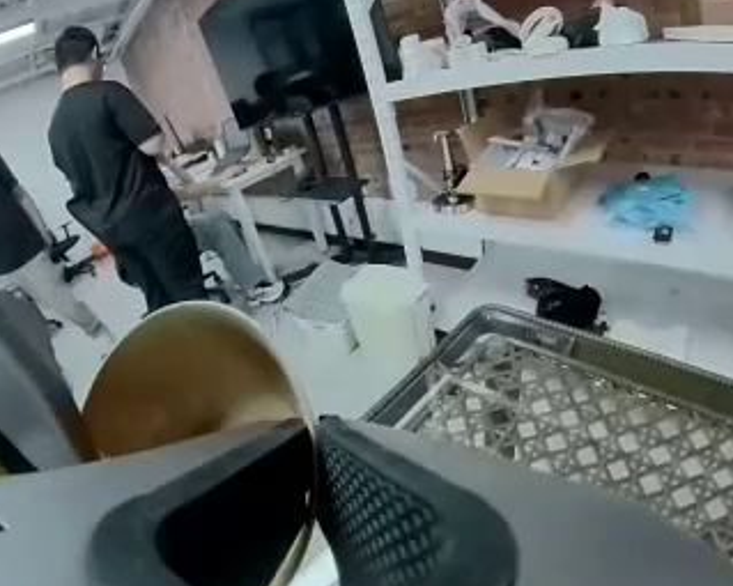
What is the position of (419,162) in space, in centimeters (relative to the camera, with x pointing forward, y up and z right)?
(157.3, 61.0, 26.0)

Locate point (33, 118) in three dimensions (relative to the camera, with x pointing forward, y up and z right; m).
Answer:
(2.388, 1.755, -3.488)

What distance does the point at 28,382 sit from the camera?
71mm

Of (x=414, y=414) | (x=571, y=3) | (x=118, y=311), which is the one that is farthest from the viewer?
(x=118, y=311)

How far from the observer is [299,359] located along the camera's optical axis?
1.48 metres

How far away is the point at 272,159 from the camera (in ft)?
6.00

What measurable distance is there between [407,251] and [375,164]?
2.591ft

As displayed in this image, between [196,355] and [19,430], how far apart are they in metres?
0.07

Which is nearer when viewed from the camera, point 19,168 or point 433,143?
point 433,143

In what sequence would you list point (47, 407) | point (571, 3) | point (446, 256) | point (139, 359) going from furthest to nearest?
point (446, 256) > point (571, 3) > point (139, 359) > point (47, 407)

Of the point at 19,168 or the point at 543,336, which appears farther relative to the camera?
the point at 19,168

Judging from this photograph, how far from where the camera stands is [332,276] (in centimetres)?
158.6

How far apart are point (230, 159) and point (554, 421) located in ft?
6.65

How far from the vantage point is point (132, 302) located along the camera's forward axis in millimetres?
2323

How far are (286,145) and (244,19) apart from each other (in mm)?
868

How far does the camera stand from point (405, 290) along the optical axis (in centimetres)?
111.5

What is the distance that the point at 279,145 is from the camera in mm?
2008

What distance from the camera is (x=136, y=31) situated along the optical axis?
2430mm

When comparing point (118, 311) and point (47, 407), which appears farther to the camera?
point (118, 311)

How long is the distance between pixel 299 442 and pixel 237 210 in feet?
6.12

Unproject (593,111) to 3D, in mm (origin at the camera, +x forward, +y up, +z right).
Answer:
(1018, 593, 807)

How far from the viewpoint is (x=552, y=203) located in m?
0.81

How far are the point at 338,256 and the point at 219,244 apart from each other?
0.68 metres
